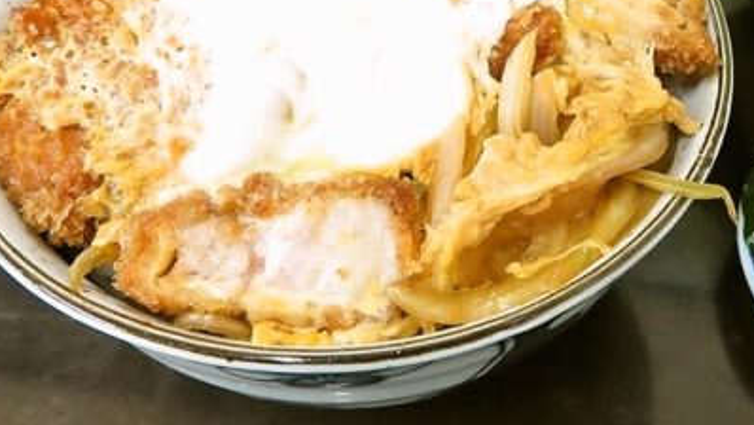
est. distance the fried cutlet slice seen at (277, 251) to the cooked egg seen at (345, 27):
6 cm
the fried cutlet slice seen at (277, 251)_width:
3 cm
sensor-to-cooked egg seen at (345, 27) distance:
35 cm
the fried cutlet slice seen at (277, 251) depth (from camera):
32 cm
